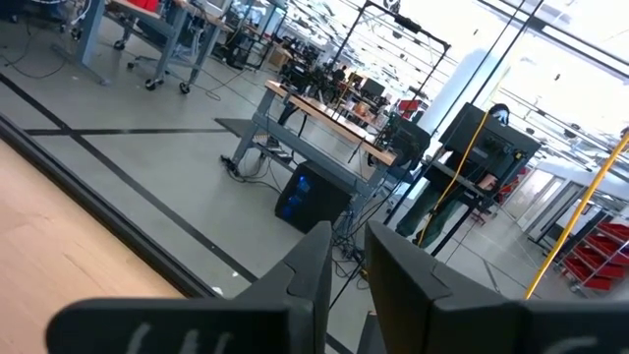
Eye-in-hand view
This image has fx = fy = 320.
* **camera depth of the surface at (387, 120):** 2.38 meters
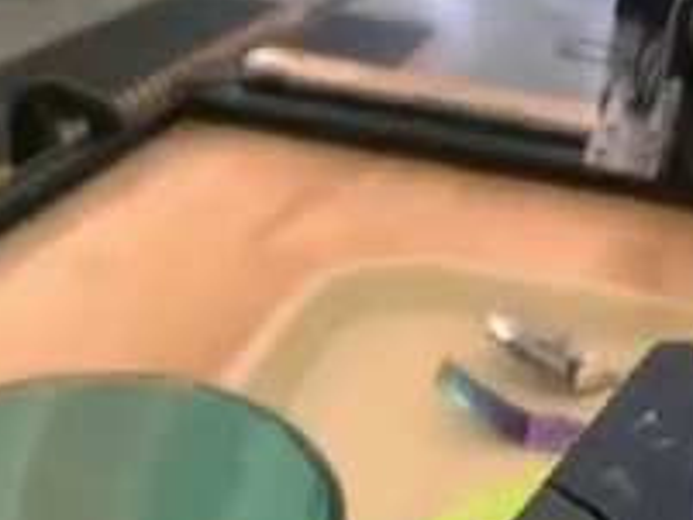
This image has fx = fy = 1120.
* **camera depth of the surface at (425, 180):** 0.73 meters
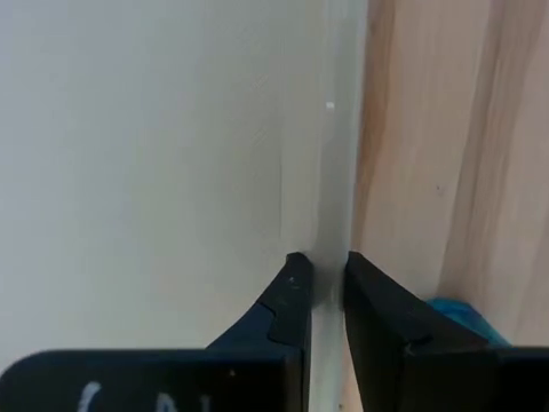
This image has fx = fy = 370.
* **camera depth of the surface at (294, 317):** 0.07 meters
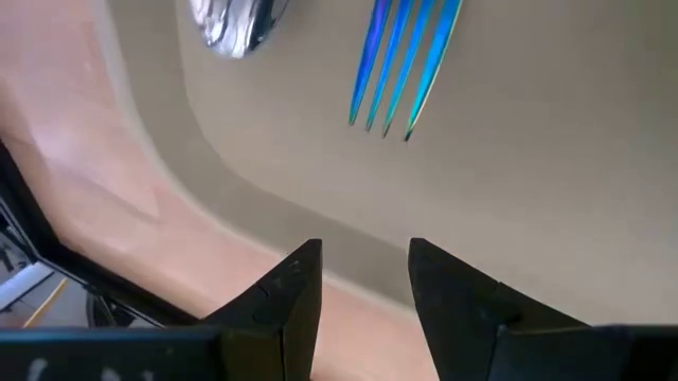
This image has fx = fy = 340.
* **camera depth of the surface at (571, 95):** 0.10 meters
